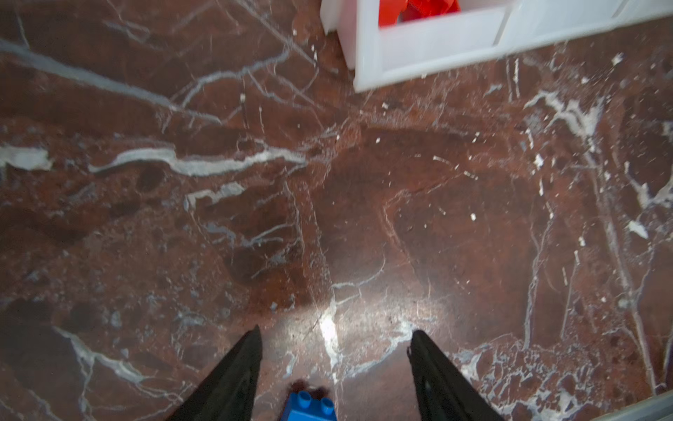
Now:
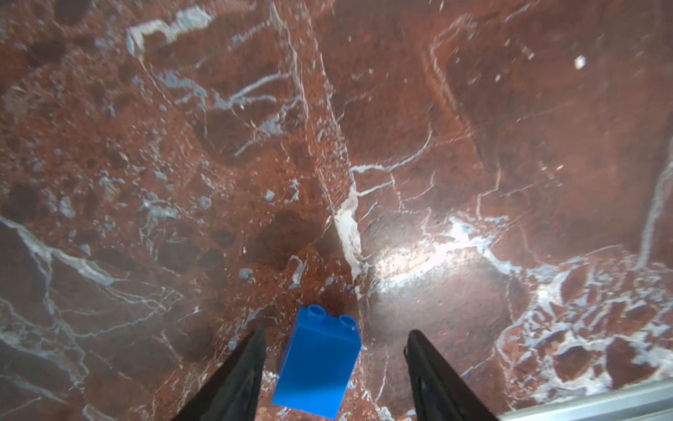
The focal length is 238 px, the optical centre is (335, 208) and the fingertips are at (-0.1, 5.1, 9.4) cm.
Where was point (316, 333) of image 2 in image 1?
[304, 416]
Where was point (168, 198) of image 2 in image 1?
[198, 310]
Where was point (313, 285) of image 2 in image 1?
[301, 373]
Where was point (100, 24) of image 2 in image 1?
[167, 192]
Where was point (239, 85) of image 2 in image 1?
[258, 231]
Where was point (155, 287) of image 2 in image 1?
[177, 382]
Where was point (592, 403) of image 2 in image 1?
out of view
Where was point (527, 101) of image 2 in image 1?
[444, 240]
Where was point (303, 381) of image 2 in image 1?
out of view
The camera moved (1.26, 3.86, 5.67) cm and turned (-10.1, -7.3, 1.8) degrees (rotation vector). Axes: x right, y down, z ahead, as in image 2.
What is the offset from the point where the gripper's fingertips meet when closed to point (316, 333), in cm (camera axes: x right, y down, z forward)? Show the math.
Same point in image 1: (304, 416)
Lens distortion: small
Corrected for the turn = (304, 416) rotated by (10.1, 7.3, -1.8) degrees = (342, 351)
Parallax in x = 342 − 316 = 26 px
Pixels from centre = 342 − 335 = 7 px
Depth = (focal length × move right − pixels from centre × move ahead) ÷ parallax = (238 × 1.26 − 7 × 5.67) ÷ 26 = (299.88 − 39.69) ÷ 26 = 260.19 ÷ 26 = 10.0 cm
Right of the camera ≈ -0.8 cm
Down from the camera ≈ 4.9 cm
From the fingertips = (right, down, depth) − fingertips = (-0.8, 4.9, 10.0) − (-0.1, 5.1, 9.4) = (-0.7, -0.2, 0.6) cm
Would closing now pinch that exact spot? maybe
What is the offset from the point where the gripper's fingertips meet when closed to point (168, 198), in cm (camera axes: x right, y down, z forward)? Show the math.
Same point in image 1: (198, 310)
Lens distortion: small
Corrected for the turn = (198, 310) rotated by (10.1, 7.3, -1.8) degrees = (244, 262)
Parallax in x = 244 − 168 = 76 px
Pixels from centre = 244 − 335 = -91 px
Depth = (focal length × move right − pixels from centre × move ahead) ÷ parallax = (238 × 1.26 − (-91) × 5.67) ÷ 76 = (299.88 − (-515.97)) ÷ 76 = 815.85 ÷ 76 = 10.7 cm
Right of the camera = (x − centre x) × depth ÷ focal length = (168 − 335) × 10.7 ÷ 238 = -7.5 cm
Down from the camera = (y − centre y) × depth ÷ focal length = (198 − 208) × 10.7 ÷ 238 = -0.4 cm
From the fingertips = (right, down, depth) − fingertips = (-7.5, -0.4, 10.7) − (-0.1, 5.1, 9.4) = (-7.4, -5.5, 1.3) cm
Would closing now pinch that exact spot? no
